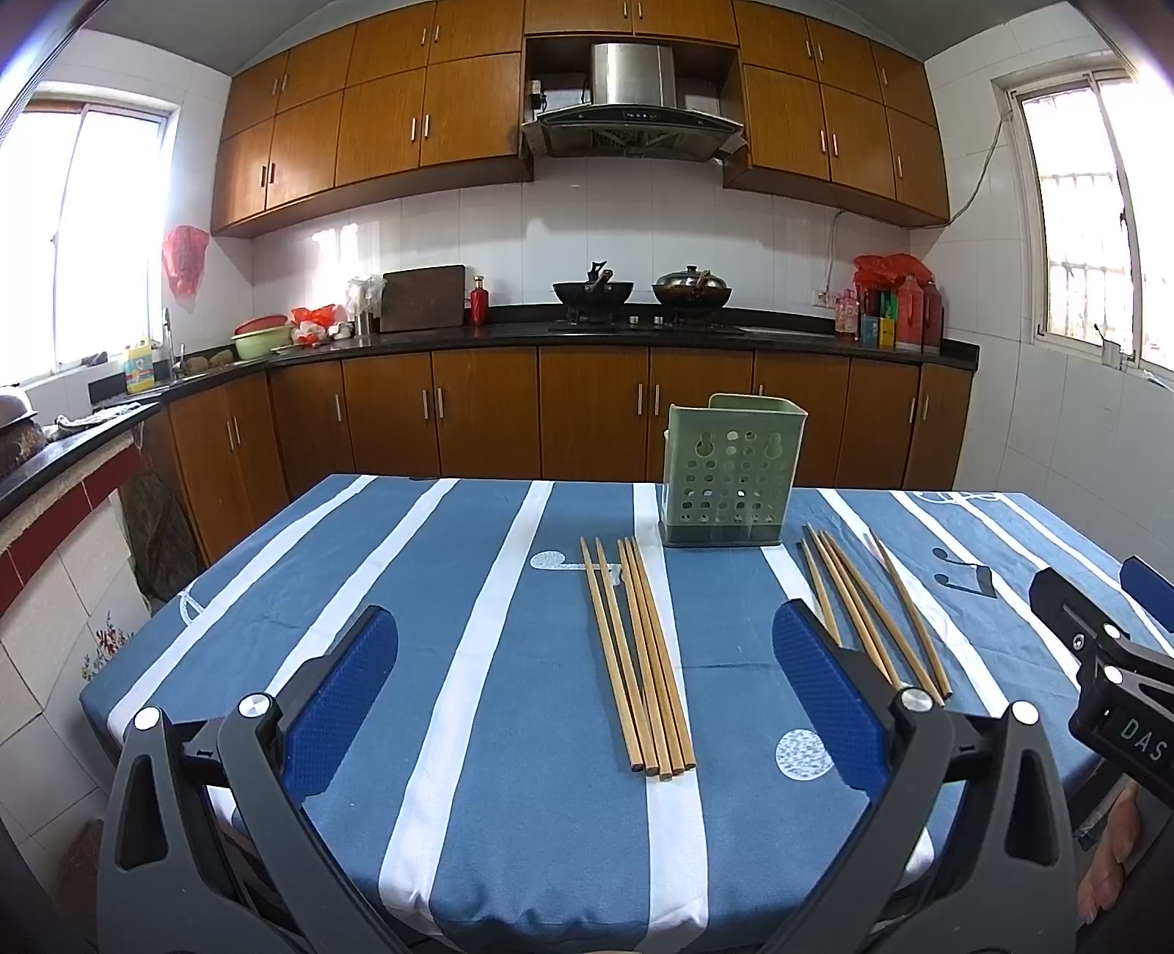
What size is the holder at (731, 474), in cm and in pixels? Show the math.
Real span ≈ 15.6 cm
Opposite edges: (728, 546), (738, 394)
Span in pixels = √((738 − 728)² + (546 − 394)²) = 152 px
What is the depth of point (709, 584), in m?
0.381
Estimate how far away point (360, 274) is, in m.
1.880
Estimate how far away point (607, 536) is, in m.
0.467
